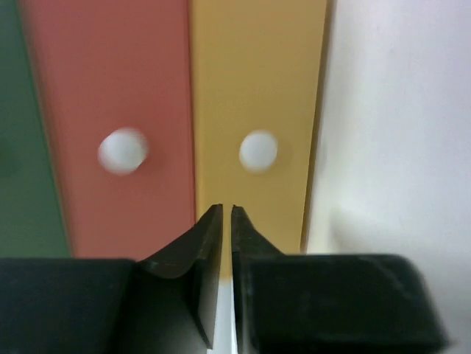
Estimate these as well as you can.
what is distance of the green drawer at (32, 226) to the camera
In meters, please. Just the number.
=> 0.154
Does reaching the green drawer at (32, 226) mean moving the hand left or right?
=> left
Does the orange-red drawer at (112, 60) appear on the left or right relative to the tool tip?
=> left
How far to go forward till I'm level with the orange-red drawer at (112, 60) (meters)? Just the number.
=> 0.047
